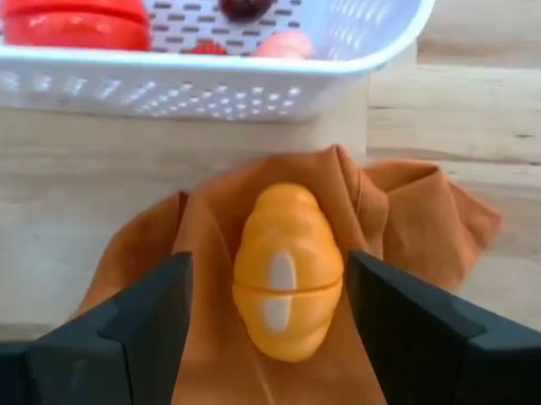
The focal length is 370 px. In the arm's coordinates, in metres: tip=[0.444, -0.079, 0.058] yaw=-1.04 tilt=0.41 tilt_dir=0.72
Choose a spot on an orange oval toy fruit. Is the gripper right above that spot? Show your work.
Orange oval toy fruit: pixel (289, 260)
Spot straight below the gripper: (274, 256)
Offset right in the image ~ 0.005 m
Offset up in the image ~ -0.001 m
Image right, in the arm's axes = (cos(yaw), sin(yaw)) = (cos(-1.04), sin(-1.04)) = (0.506, -0.862)
Image up, in the arm's axes = (-sin(yaw), cos(yaw)) = (0.862, 0.506)
Move = offset right * image right + offset up * image up = 0.005 * (0.506, -0.862) + (-0.001) * (0.862, 0.506) = (0.002, -0.005) m
New position = tip + move = (0.444, -0.079) + (0.002, -0.005) = (0.446, -0.084) m
Length of the move = sqrt(0.002**2 + (-0.005)**2) = 0.005 m
Lined up (within 0.02 m)? 0.005 < 0.02, so yes
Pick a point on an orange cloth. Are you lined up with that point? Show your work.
Orange cloth: pixel (404, 215)
Spot straight below the gripper: (274, 256)
Offset right in the image ~ 0.055 m
Offset up in the image ~ 0.015 m
Image right, in the arm's axes = (cos(yaw), sin(yaw)) = (cos(-1.04), sin(-1.04)) = (0.506, -0.862)
Image up, in the arm's axes = (-sin(yaw), cos(yaw)) = (0.862, 0.506)
Move = offset right * image right + offset up * image up = 0.055 * (0.506, -0.862) + 0.015 * (0.862, 0.506) = (0.041, -0.040) m
New position = tip + move = (0.444, -0.079) + (0.041, -0.040) = (0.485, -0.119) m
Length of the move = sqrt(0.041**2 + (-0.040)**2) = 0.057 m
Lined up (within 0.02 m)? 0.057 >= 0.02, so no
